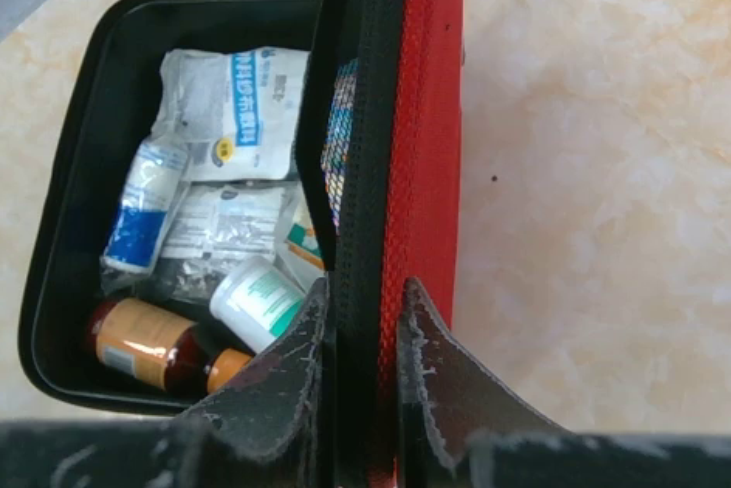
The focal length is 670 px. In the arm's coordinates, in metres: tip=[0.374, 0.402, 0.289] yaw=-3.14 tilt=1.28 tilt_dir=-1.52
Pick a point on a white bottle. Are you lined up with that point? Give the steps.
White bottle: pixel (256, 301)
Spot straight below the gripper: (372, 290)
Gap right in the picture ~ -0.101 m
Gap up in the picture ~ 0.056 m
Picture right, in the arm's axes = (cos(yaw), sin(yaw)) = (cos(-3.14), sin(-3.14)) = (-1.000, -0.002)
Picture up, in the arm's axes = (-sin(yaw), cos(yaw)) = (0.002, -1.000)
Move = gap right * picture right + gap up * picture up = -0.101 * (-1.000, -0.002) + 0.056 * (0.002, -1.000) = (0.101, -0.056) m
Target = tip + move = (0.374, 0.402) + (0.101, -0.056) = (0.475, 0.346) m
Distance to move = sqrt(0.101**2 + (-0.056)**2) = 0.115 m
Lined up (within 0.02 m)? 0.115 >= 0.02, so no
